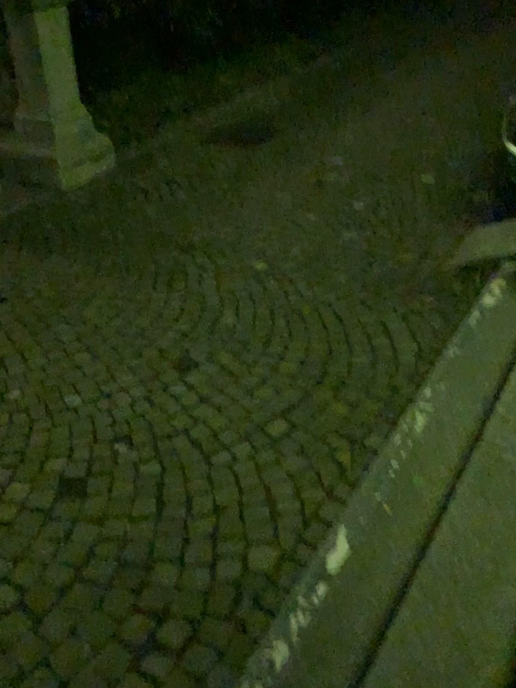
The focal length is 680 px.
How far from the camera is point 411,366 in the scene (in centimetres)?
308

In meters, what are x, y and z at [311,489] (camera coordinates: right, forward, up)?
(0.19, 2.47, -0.52)

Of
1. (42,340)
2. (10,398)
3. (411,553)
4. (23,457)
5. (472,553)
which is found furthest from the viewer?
(42,340)

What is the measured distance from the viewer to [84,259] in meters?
4.19

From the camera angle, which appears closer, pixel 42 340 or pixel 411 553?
pixel 411 553

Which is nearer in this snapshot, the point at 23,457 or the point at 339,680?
the point at 339,680

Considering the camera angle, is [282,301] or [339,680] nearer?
[339,680]

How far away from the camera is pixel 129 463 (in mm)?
2658

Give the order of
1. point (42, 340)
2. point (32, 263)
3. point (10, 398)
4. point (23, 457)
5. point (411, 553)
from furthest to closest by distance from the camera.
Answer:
point (32, 263) → point (42, 340) → point (10, 398) → point (23, 457) → point (411, 553)

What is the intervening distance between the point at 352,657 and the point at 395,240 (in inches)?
114

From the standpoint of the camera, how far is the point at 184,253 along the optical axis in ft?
13.7

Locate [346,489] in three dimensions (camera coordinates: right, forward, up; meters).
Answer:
(0.31, 2.44, -0.51)

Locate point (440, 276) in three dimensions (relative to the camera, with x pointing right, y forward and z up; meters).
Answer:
(1.01, 3.80, 0.38)

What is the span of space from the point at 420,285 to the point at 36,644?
2.58 m

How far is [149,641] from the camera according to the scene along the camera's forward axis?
6.61 ft

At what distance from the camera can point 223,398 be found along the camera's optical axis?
300cm

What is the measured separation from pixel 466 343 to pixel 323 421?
82 centimetres

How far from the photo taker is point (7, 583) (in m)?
2.22

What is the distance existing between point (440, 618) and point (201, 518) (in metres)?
0.90

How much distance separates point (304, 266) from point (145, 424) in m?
1.56

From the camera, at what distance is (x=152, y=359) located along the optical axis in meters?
3.26

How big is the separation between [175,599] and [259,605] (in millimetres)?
264

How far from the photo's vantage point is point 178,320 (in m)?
3.54
